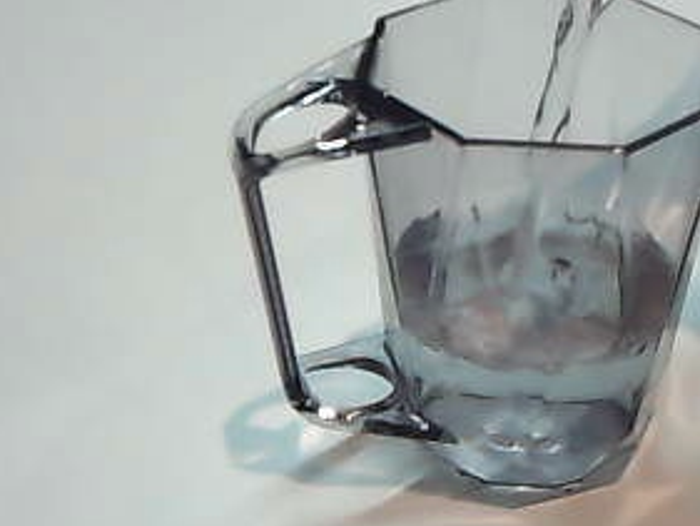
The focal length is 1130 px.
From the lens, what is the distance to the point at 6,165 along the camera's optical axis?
41.6 centimetres

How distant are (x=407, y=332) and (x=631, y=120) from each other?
7.6 cm

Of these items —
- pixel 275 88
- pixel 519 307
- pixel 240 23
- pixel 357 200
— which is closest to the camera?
pixel 519 307

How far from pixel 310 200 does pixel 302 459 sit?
0.401 feet

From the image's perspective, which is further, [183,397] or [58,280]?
[58,280]

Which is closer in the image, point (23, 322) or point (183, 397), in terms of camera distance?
point (183, 397)

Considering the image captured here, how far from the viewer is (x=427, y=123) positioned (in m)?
0.22

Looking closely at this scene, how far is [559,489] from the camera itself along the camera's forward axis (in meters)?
0.28

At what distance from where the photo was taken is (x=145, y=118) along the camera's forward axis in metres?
0.44

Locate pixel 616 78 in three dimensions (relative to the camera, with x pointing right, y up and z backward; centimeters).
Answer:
(6.5, 4.5, -27.1)

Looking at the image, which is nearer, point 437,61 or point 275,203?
point 437,61

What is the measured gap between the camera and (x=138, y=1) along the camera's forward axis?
52.8cm

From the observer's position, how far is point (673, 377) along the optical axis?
0.31 m

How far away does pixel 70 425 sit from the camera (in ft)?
1.01

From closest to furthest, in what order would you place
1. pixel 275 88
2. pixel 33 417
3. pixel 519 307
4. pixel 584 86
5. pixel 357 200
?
pixel 519 307 < pixel 584 86 < pixel 33 417 < pixel 357 200 < pixel 275 88

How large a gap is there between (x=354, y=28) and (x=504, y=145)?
292 mm

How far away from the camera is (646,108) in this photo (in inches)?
10.50

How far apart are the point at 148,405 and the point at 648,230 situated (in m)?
0.15

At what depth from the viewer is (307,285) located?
352 millimetres

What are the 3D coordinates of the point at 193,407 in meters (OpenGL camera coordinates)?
(-0.042, -0.039, -0.311)

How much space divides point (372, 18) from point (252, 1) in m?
0.06

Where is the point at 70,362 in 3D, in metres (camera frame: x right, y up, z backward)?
(-0.077, -0.028, -0.328)

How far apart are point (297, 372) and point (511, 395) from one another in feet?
0.18
